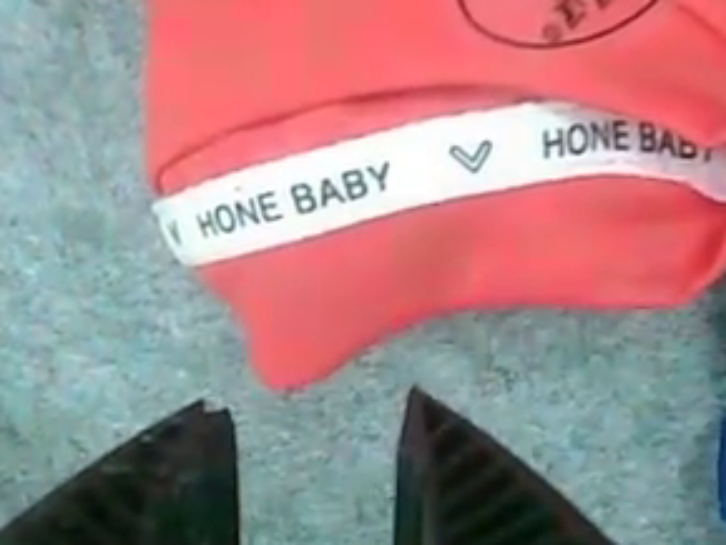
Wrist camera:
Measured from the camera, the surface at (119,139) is 7.6 inches away.
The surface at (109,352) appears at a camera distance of 8.4 inches.
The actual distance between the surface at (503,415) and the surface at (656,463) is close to 1.2 inches.
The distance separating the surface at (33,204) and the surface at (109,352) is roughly 1.3 inches.
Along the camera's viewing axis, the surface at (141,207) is 7.8 inches out.
